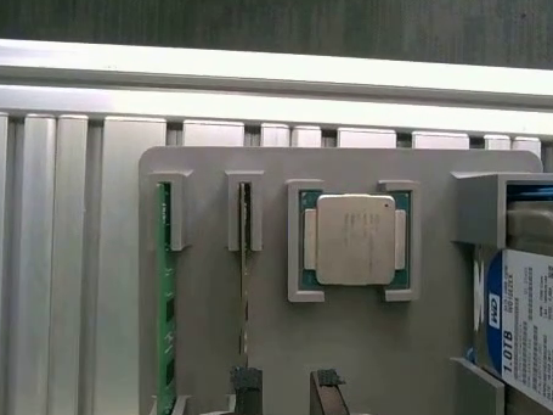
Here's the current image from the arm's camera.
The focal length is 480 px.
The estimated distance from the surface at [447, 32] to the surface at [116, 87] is 108.5 centimeters.
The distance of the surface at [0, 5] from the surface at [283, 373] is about 113.6 centimeters.
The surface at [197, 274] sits 23.6 centimeters from the camera.
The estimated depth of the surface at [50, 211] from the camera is 23.8 centimeters.
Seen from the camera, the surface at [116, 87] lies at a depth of 24.5 centimeters.
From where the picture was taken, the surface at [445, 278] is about 24.9 centimeters away.
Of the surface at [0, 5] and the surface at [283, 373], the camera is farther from the surface at [0, 5].
